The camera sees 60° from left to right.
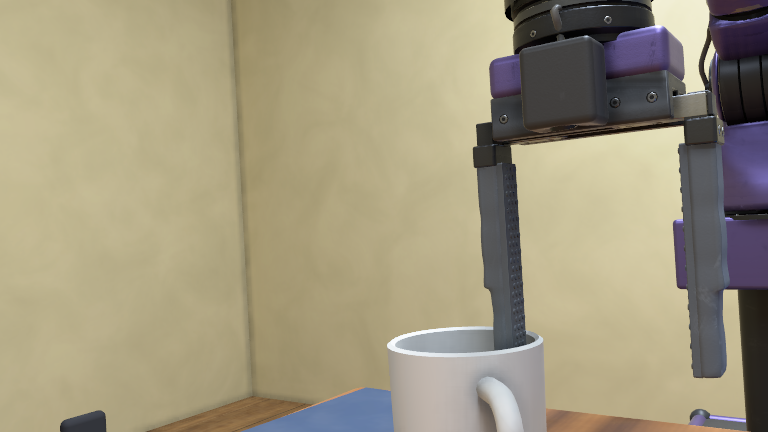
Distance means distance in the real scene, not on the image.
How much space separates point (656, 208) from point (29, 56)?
254.8cm

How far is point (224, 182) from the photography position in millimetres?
3548

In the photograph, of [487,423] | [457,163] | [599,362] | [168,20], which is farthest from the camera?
[168,20]

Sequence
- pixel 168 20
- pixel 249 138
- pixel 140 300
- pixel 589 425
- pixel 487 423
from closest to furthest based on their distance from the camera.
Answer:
pixel 487 423, pixel 589 425, pixel 140 300, pixel 168 20, pixel 249 138

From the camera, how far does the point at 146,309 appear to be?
122.55 inches

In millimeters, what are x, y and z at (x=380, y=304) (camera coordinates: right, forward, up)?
(-16, 3126, -417)

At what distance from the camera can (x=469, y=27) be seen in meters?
2.829

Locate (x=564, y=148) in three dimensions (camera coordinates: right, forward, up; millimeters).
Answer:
(709, 2605, 265)

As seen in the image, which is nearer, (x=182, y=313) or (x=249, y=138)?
(x=182, y=313)

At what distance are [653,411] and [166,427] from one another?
84.49 inches

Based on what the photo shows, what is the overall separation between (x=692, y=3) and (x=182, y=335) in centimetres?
264.5

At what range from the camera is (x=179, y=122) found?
10.919 ft

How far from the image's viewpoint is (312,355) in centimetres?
337.5

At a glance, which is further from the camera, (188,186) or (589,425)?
(188,186)

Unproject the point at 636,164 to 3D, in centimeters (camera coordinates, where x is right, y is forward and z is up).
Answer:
(93.3, 245.1, 19.0)

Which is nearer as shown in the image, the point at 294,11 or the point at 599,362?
the point at 599,362

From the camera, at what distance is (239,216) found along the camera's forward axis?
3623mm

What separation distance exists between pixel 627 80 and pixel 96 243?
298.1cm

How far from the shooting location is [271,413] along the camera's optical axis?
3259 millimetres

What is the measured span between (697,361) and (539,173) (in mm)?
2447

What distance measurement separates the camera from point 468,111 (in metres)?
2.841

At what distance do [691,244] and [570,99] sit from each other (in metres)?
0.080

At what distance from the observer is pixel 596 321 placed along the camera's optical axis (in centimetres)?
254.8
